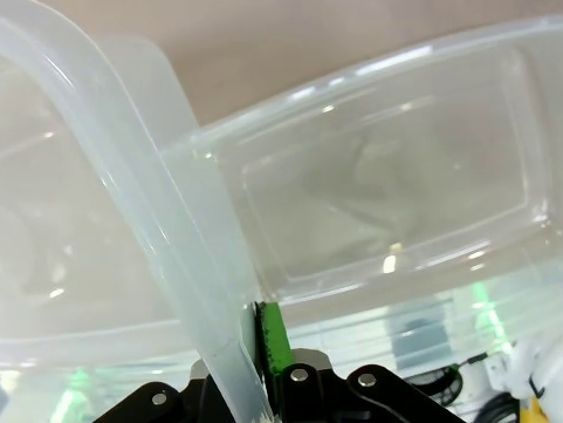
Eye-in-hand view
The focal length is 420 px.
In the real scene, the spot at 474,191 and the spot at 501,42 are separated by twelve centimetres, point to point.
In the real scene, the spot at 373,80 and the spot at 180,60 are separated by fifteen centimetres, point to point.
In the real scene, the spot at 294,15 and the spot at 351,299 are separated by twenty-four centimetres, point to point.
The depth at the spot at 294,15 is twenty-nine centimetres.
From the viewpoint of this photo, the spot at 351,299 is thirty-eight centimetres away.
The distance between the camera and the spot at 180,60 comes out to thirty-one centimetres.
